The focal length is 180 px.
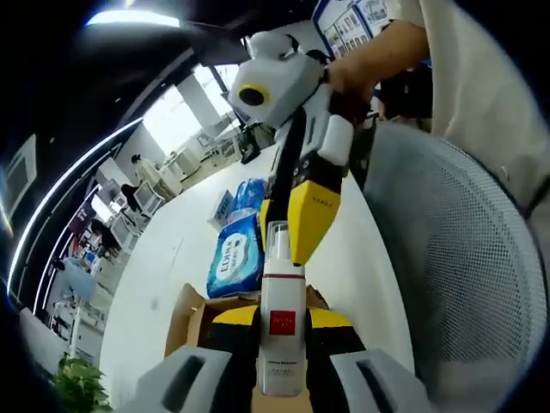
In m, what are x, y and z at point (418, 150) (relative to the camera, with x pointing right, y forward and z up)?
(0.186, 0.182, 0.100)

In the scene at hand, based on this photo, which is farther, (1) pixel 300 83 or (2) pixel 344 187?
(2) pixel 344 187

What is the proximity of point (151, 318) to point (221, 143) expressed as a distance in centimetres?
235.4

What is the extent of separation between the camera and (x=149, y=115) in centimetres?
321.0

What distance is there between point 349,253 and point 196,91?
15.809 feet

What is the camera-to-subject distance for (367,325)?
0.193 metres

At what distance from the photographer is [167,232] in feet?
2.221

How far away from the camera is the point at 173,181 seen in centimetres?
333.1

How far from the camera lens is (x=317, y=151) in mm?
104

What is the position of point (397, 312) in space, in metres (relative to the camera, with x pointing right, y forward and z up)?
(0.151, 0.184, -0.118)

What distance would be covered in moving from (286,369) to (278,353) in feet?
0.039

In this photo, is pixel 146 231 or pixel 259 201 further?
pixel 146 231

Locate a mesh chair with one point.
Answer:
(455,258)

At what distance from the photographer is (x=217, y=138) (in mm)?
2077

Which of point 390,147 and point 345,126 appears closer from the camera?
point 345,126

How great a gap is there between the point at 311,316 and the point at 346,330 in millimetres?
26

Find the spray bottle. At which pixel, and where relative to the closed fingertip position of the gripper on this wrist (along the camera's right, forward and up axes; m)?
[282,318], offset (0.002, -0.026, -0.006)

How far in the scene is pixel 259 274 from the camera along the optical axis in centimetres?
30.0

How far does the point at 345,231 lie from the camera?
0.311 metres
